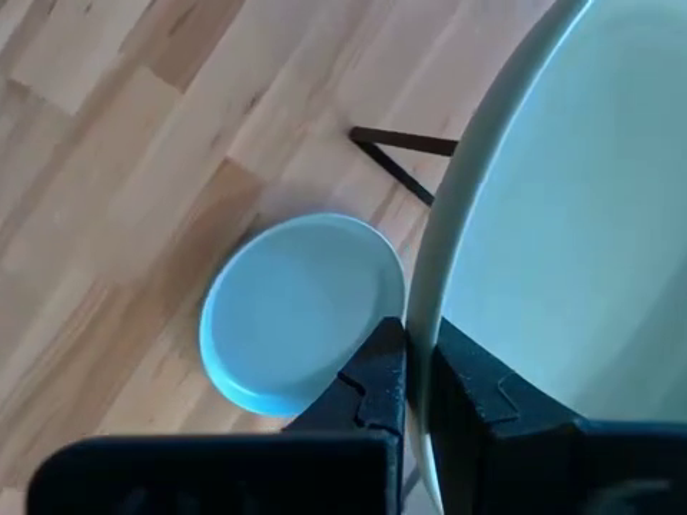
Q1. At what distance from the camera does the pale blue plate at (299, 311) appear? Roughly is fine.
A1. 41 cm.

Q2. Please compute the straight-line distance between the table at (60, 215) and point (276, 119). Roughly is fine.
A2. 16 cm.

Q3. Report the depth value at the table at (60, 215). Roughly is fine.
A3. 30 cm.

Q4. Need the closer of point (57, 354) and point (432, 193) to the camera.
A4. Point (57, 354).

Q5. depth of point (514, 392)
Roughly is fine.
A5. 7 cm.

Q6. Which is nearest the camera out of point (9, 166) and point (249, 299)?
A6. Point (9, 166).

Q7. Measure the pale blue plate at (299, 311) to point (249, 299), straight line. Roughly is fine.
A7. 5 cm.

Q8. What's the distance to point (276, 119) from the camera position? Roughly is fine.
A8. 35 cm.

